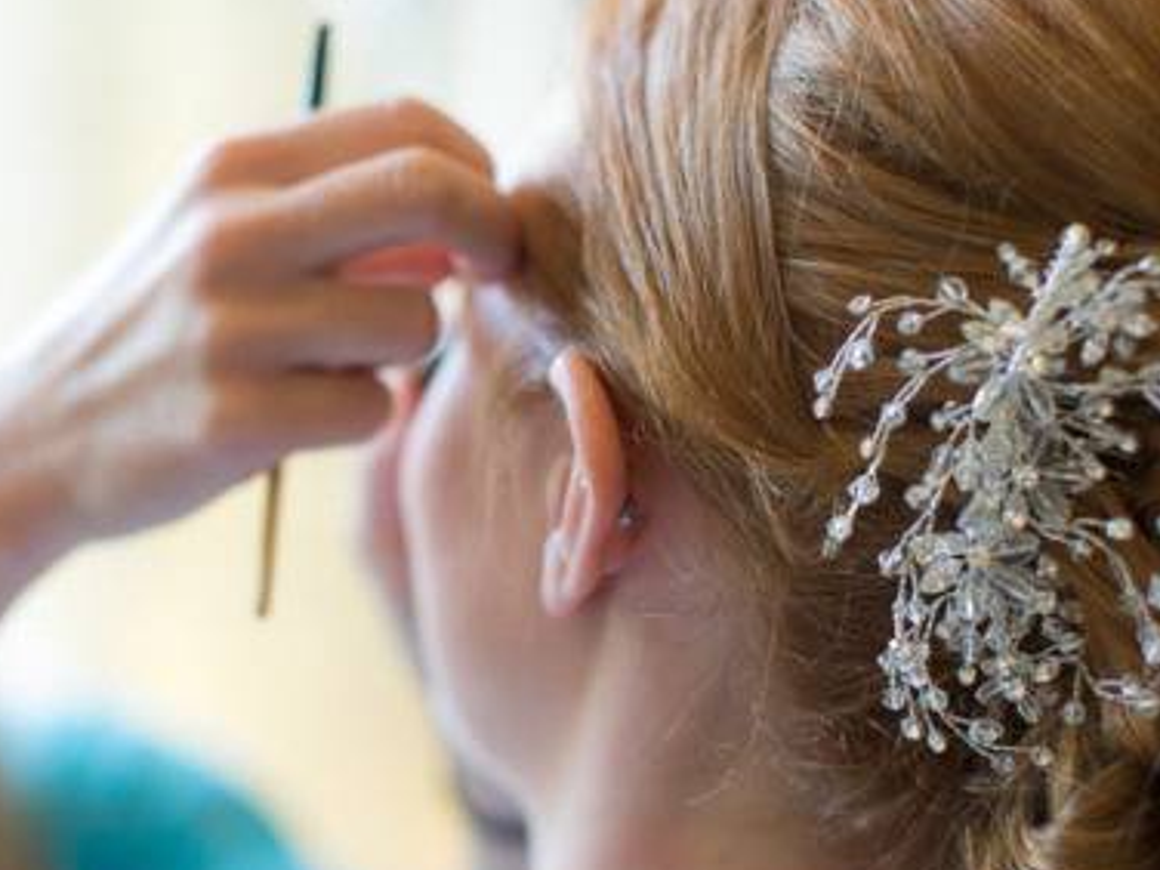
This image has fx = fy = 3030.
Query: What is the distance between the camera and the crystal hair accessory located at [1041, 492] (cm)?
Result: 64.7 cm.
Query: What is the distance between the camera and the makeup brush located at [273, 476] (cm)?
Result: 80.2 cm.
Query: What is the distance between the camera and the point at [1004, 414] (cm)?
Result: 64.3 cm.
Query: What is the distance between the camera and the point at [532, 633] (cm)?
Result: 74.5 cm.
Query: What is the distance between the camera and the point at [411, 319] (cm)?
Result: 73.3 cm.
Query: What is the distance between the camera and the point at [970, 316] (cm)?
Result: 65.6 cm.
